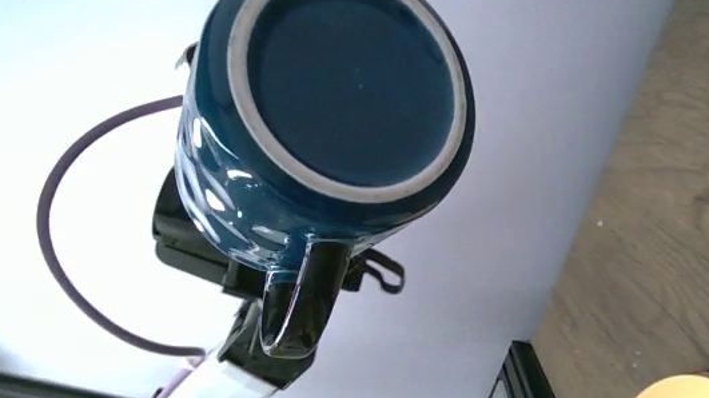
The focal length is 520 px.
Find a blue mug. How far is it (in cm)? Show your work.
Location: (326, 132)
Endpoints: (196, 49), (403, 226)
Size in pixels = √((403 - 196)² + (226 - 49)²) = 272 px
Actual size ≈ 7.1 cm
Distance from the camera = focal length × actual size / size in pixels = 520 × 7.1 / 272 = 13.6 cm
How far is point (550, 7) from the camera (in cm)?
64.3
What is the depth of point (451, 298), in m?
0.81
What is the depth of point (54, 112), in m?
0.69
